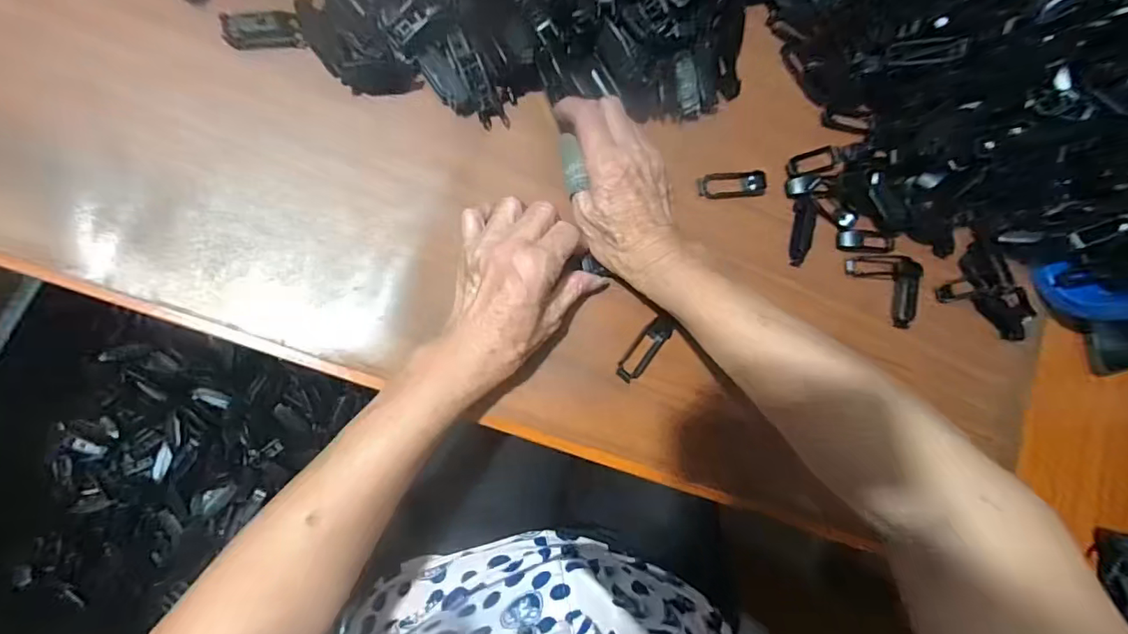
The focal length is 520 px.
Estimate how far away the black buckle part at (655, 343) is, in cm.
39.9
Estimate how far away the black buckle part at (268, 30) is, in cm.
34.9
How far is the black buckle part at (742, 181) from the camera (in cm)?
42.5
